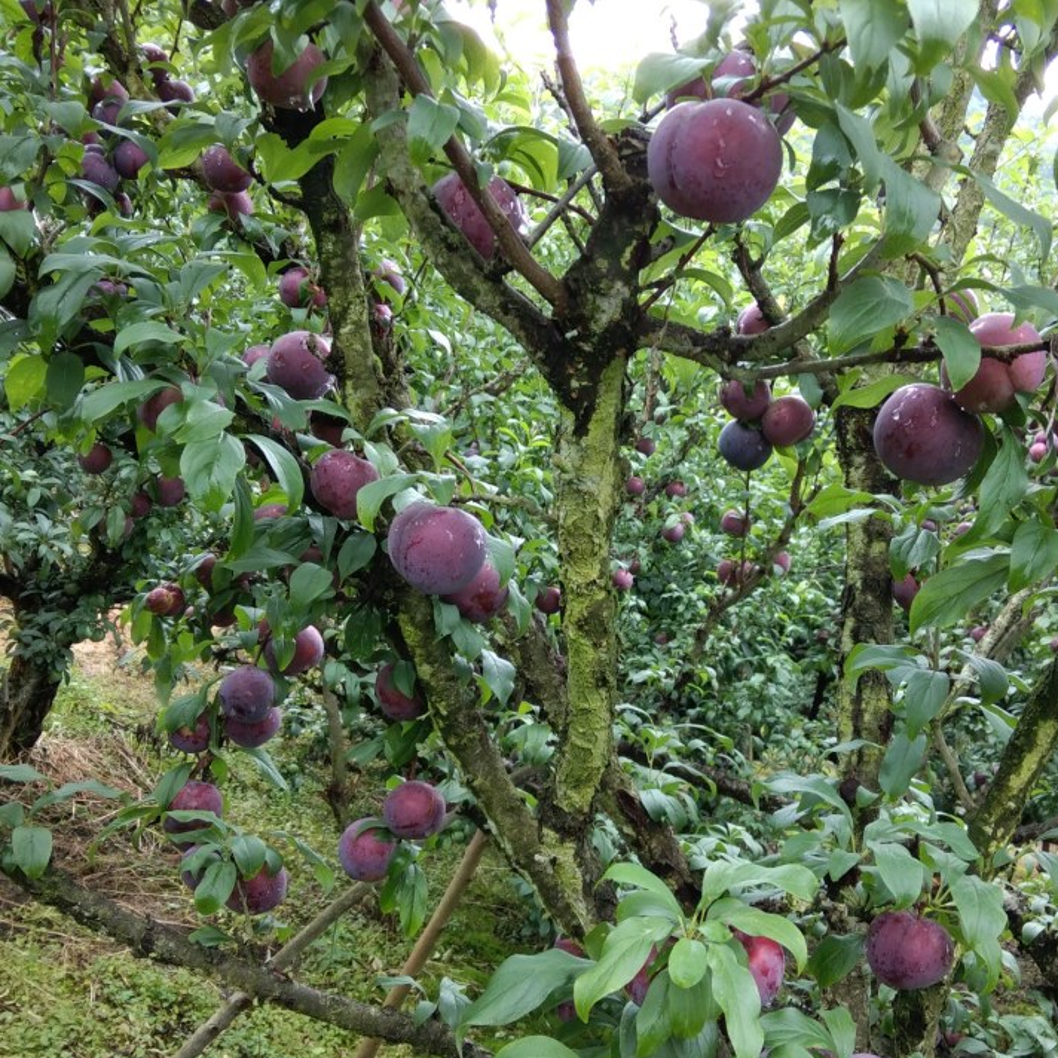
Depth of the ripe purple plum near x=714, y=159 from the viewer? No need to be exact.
532 mm
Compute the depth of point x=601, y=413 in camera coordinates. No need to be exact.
650 mm
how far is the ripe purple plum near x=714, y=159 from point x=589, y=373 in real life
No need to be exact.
135 mm
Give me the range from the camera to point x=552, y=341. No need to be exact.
632 mm
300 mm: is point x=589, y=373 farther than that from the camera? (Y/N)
Y
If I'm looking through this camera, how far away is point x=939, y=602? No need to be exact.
669 mm
